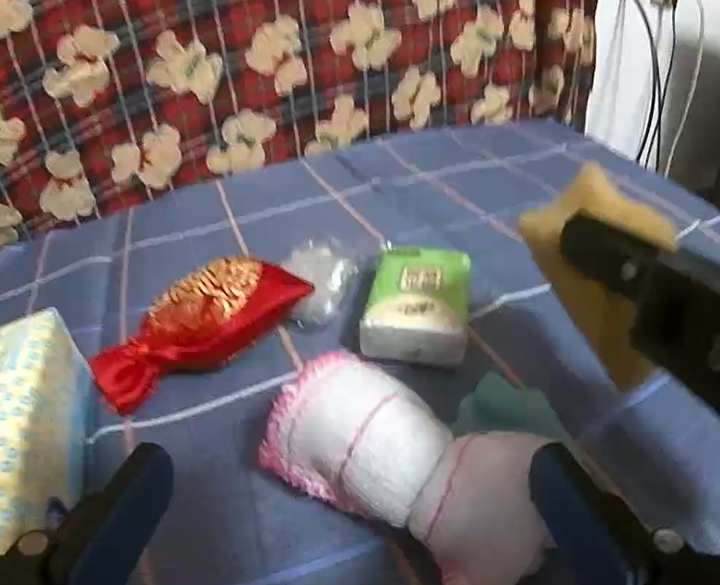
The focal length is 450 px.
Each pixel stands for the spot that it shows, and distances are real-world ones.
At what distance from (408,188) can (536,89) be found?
1.042 ft

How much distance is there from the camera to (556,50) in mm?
485

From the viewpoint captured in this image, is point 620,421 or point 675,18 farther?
point 675,18

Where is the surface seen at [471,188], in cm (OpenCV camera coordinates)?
(9.7, -9.1, 37.6)

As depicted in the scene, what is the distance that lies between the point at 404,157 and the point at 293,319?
10.24 inches

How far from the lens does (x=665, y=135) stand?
25.33 inches

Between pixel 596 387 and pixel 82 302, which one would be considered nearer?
pixel 596 387

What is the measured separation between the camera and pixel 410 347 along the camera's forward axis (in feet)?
0.680

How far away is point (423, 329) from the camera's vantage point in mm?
200

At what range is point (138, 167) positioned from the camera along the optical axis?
0.395 m

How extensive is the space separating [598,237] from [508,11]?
487mm

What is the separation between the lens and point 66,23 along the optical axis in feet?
0.895

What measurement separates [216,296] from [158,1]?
11.88 inches

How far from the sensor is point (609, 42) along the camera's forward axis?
545 millimetres

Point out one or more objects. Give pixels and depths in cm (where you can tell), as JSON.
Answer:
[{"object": "pale pink roll", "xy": [480, 517], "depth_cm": 10.9}, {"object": "rolled white-and-pink towel", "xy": [363, 437], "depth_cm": 12.5}, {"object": "teal cloth", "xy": [509, 407], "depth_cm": 18.3}, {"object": "red satin pouch", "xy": [209, 319], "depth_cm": 20.1}, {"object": "green tissue pack", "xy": [418, 305], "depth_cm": 21.0}, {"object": "clear plastic bag", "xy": [322, 276]}]

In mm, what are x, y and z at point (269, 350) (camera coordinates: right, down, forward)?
(-47, 30, 228)

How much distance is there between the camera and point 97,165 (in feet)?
1.212

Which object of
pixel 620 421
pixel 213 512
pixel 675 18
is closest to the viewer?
pixel 213 512
